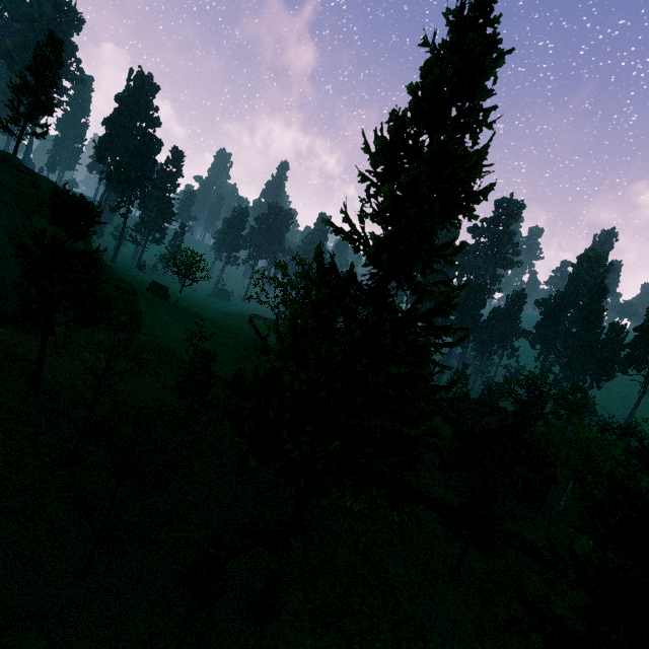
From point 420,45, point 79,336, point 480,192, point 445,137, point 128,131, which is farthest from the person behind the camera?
point 128,131

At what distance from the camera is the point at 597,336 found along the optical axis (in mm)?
74062

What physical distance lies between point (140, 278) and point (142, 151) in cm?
2822

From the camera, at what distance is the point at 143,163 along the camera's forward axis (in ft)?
239

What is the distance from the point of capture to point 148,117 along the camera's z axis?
76.8 m

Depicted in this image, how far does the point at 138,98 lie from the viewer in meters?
75.9

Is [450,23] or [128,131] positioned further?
[128,131]

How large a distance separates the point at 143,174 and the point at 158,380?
64.4 metres

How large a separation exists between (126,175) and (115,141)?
15.4 m

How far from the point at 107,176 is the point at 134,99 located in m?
21.9

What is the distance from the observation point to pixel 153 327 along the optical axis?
41.8 m

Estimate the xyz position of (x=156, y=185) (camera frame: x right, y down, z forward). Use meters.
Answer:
(-38.30, -31.82, 74.06)

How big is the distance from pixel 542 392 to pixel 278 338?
5949 centimetres

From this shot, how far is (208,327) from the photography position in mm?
54375

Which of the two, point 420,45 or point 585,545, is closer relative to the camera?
point 420,45

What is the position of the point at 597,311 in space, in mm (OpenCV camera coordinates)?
(62638, -2905, 74375)

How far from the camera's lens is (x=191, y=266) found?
5522 cm

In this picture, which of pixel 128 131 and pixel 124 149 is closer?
pixel 124 149

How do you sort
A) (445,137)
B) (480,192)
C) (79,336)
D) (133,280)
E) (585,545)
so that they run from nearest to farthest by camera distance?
(445,137) → (480,192) → (585,545) → (79,336) → (133,280)

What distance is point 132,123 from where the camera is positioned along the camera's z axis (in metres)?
77.0

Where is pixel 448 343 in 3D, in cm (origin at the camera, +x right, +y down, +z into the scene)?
(414, 63, 1082)

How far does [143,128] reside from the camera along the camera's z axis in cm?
7694

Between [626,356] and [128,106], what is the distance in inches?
4923
